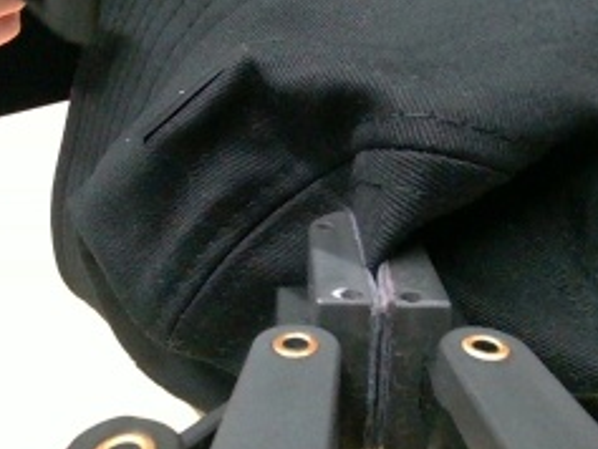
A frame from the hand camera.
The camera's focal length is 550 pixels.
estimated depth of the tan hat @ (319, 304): Not in this picture
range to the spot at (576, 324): 9cm
